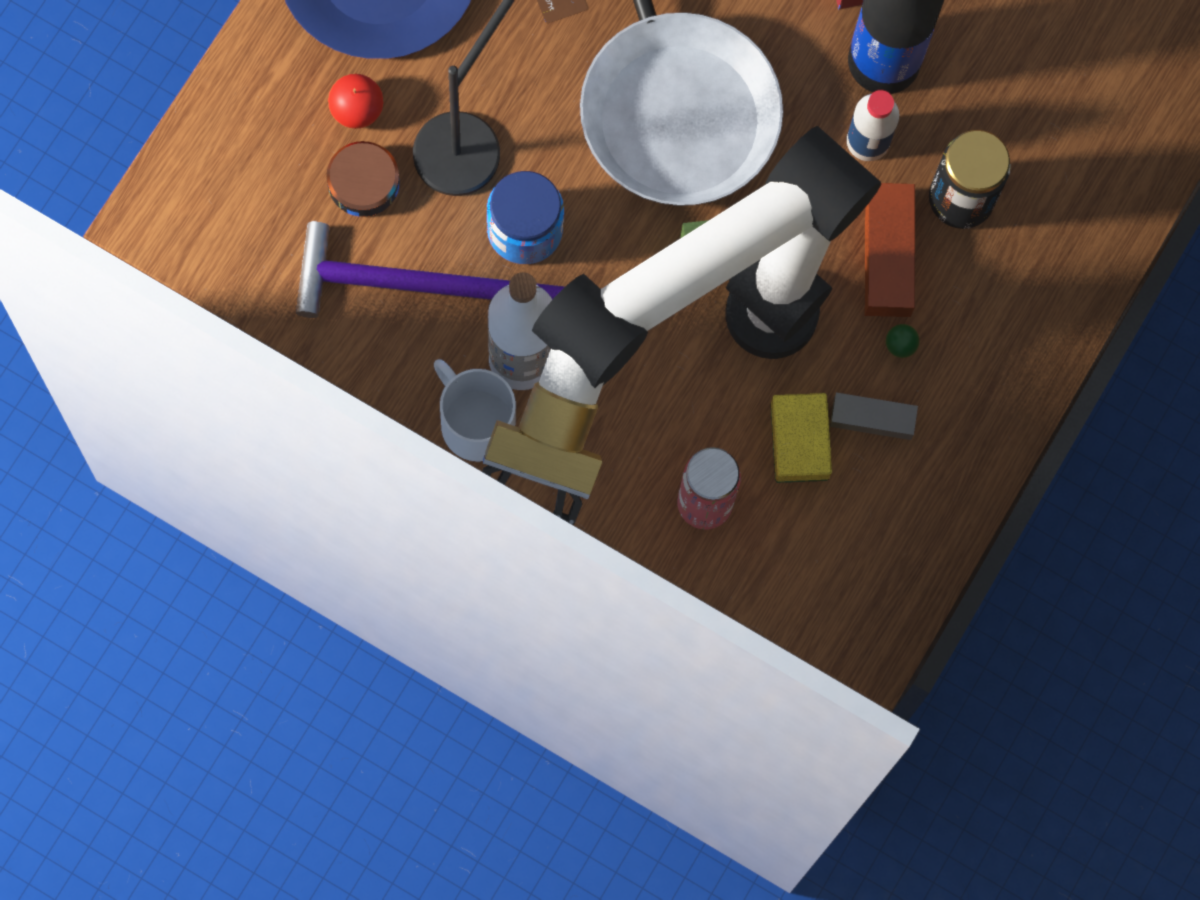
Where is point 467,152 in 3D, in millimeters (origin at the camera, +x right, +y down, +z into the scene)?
(-157, -353, 3875)

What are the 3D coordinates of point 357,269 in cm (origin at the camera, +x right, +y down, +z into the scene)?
(-28.4, -21.1, 382.5)

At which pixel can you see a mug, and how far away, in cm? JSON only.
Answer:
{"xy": [472, 408], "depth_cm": 381.2}

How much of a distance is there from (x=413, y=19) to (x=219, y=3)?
931 millimetres

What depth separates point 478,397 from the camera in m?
3.815

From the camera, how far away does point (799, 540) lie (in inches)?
149.21

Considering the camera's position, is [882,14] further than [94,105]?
No

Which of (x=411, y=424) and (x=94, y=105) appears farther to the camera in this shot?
(x=94, y=105)

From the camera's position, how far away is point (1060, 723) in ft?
14.974

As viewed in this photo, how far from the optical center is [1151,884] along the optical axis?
14.811 ft

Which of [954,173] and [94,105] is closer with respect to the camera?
[954,173]

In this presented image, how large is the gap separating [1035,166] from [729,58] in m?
0.388

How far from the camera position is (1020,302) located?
3866mm

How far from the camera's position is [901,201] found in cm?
384.9

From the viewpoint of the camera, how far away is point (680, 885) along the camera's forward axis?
449.5 centimetres

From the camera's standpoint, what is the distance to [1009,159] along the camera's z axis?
12.329 ft

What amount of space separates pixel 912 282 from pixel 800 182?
1.469 ft

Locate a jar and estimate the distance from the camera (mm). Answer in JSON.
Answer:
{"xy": [969, 179], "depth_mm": 3749}

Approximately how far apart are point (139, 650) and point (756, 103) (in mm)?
1257
